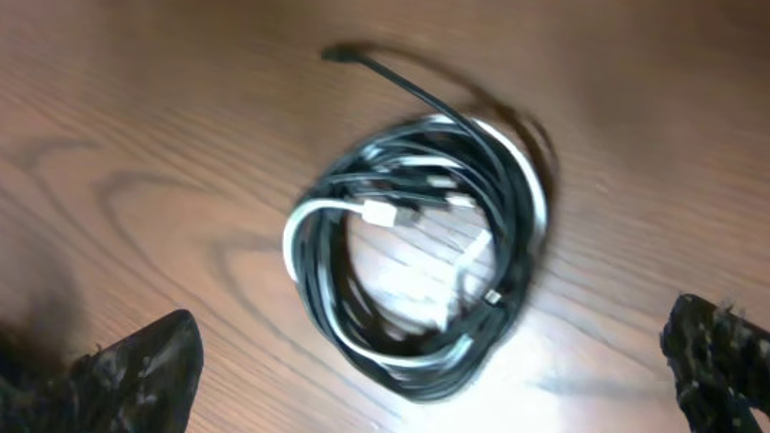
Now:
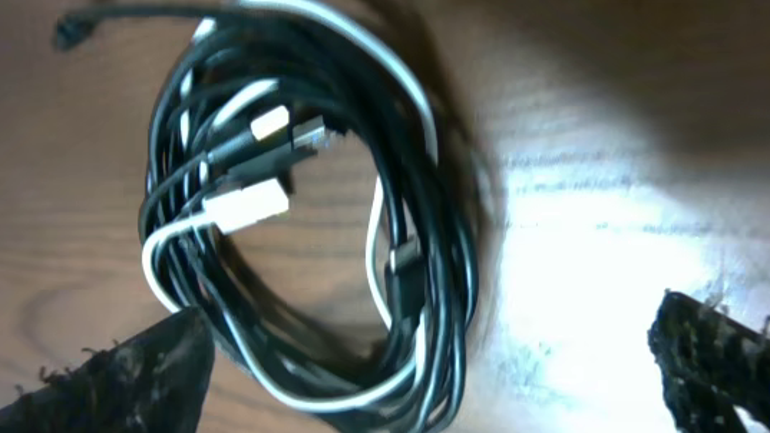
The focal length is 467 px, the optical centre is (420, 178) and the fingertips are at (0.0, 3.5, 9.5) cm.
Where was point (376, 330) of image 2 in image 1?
[414, 326]
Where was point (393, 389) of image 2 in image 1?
[411, 367]
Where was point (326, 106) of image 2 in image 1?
[479, 193]
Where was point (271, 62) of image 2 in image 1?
[466, 156]
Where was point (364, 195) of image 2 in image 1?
[463, 248]
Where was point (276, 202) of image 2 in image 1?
[402, 222]
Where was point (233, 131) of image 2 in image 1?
[413, 173]
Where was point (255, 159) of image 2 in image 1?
[414, 194]
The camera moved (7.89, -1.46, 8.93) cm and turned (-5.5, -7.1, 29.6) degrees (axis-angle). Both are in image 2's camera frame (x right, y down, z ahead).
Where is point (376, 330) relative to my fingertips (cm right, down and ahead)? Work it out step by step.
Match in image 1: (414, 326)
Lens distortion: small
With the camera's turn undone = (414, 326) rotated by (5.5, 7.1, -29.6) degrees = (531, 251)
Disparity in x = 531 - 376 = 155 px
Pixels from centre = 531 - 420 = 111 px
Depth = (focal length * move right - pixels from centre * move ahead) / disparity = (467 * 7.89 - 111 * 8.93) / 155 = (3684.63 - 991.23) / 155 = 2693.4 / 155 = 17.4 cm
Right of the camera = (x - centre x) * depth / focal length = (376 - 420) * 17.4 / 467 = -1.6 cm
Down from the camera = (y - centre y) * depth / focal length = (330 - 178) * 17.4 / 467 = 5.7 cm
Offset = (right, down, depth) - fingertips = (-1.6, 5.7, 17.4) - (0.0, 3.5, 9.5) = (-1.6, 2.2, 7.9) cm
Between the fingers? no
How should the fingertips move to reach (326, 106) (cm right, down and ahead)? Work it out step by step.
Match in image 1: (479, 193)
Lens distortion: small
With the camera's turn undone = (479, 193) rotated by (5.5, 7.1, -29.6) degrees = (525, 103)
Disparity in x = 525 - 326 = 199 px
Pixels from centre = 525 - 420 = 105 px
Depth = (focal length * move right - pixels from centre * move ahead) / disparity = (467 * 7.89 - 105 * 8.93) / 199 = (3684.63 - 937.65) / 199 = 2746.98 / 199 = 13.8 cm
Right of the camera = (x - centre x) * depth / focal length = (326 - 420) * 13.8 / 467 = -2.8 cm
Down from the camera = (y - centre y) * depth / focal length = (106 - 178) * 13.8 / 467 = -2.1 cm
Offset = (right, down, depth) - fingertips = (-2.8, -2.1, 13.8) - (0.0, 3.5, 9.5) = (-2.8, -5.6, 4.3) cm
Between the fingers? no
